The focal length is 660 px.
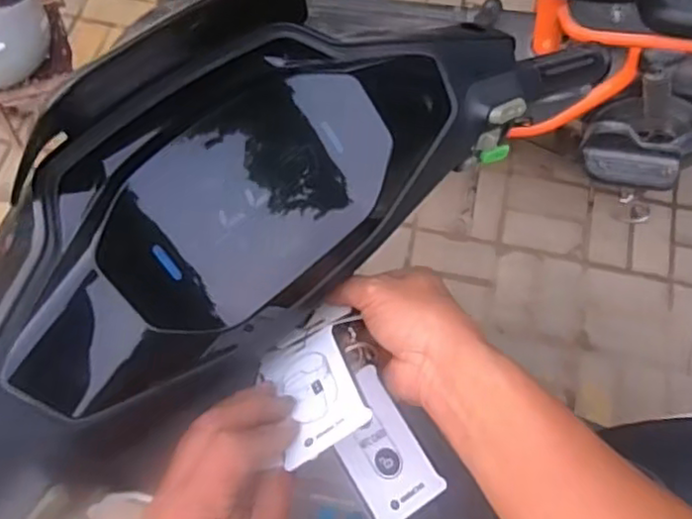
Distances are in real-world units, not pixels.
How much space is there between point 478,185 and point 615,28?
44.5cm

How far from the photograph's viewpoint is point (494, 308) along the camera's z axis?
1.45 meters

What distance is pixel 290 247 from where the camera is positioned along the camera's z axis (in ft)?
1.24

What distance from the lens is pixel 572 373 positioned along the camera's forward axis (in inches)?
53.48

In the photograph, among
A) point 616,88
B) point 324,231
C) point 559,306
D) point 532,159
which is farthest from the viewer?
point 532,159

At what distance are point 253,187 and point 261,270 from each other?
0.154 feet

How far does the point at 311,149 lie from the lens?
0.39 meters

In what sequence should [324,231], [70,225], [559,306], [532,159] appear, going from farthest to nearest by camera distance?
[532,159], [559,306], [324,231], [70,225]

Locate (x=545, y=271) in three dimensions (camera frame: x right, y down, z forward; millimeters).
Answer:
(444, 27, 1453)

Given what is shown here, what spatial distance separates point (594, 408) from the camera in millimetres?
1348

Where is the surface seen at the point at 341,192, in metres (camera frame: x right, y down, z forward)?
(-0.003, -0.040, 0.393)

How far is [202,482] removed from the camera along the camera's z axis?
0.32m

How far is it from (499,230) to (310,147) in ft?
3.81

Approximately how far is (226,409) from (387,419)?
0.10 m

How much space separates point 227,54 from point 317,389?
0.643 feet

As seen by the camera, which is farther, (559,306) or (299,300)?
(559,306)

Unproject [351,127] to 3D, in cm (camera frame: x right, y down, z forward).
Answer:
(0.4, -7.9, 39.5)

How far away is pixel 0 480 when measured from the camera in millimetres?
304

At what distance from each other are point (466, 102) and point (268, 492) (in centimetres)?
26.7

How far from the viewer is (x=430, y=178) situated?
440 mm

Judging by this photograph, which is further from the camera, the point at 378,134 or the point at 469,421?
the point at 378,134

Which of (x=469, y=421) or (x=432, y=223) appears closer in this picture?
(x=469, y=421)

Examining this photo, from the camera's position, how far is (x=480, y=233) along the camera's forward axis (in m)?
1.45
